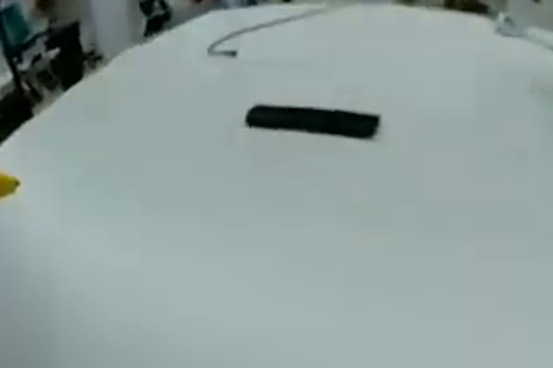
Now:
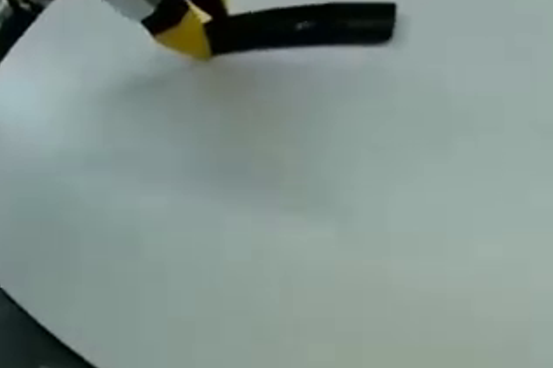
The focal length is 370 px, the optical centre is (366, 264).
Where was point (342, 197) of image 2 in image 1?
[290, 347]
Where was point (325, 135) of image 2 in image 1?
[279, 294]
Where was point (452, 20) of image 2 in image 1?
[391, 191]
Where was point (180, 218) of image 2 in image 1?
[157, 348]
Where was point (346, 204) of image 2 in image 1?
[292, 353]
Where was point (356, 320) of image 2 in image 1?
out of view
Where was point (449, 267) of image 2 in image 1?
out of view
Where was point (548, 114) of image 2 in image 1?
[464, 274]
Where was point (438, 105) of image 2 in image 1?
[372, 271]
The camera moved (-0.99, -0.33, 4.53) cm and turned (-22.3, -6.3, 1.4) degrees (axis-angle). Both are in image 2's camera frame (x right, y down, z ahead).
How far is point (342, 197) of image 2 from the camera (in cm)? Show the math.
Match in image 1: (290, 347)
Lens distortion: small
Without the rotation = (290, 347) rotated by (22.3, 6.3, -1.4) degrees = (333, 202)
Disparity in x = 333 - 342 = -9 px, too small to triangulate
Depth ≈ 17.4 cm
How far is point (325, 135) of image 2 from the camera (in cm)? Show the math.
Match in image 1: (279, 294)
Lens distortion: too large to triangulate
Depth ≈ 18.7 cm
